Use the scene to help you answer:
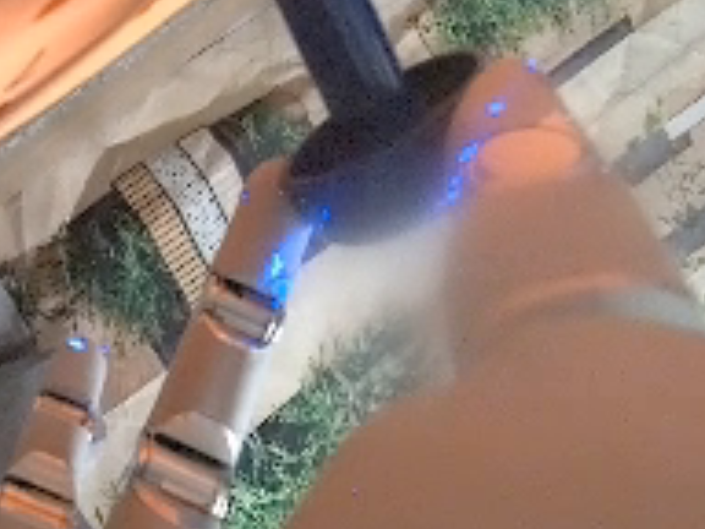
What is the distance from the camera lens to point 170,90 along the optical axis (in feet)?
2.153

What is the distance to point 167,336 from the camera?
0.601m

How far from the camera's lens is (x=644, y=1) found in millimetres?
968

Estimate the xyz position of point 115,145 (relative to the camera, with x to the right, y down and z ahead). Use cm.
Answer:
(-17.7, -8.7, 62.0)

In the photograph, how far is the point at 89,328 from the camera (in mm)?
571

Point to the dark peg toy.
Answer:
(335, 9)

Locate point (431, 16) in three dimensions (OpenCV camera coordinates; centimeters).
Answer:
(5.3, -19.4, 82.1)

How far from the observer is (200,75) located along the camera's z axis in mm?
672

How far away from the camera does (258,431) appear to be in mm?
646

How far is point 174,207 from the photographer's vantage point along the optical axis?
24.73 inches

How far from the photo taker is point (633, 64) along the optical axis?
95.0cm
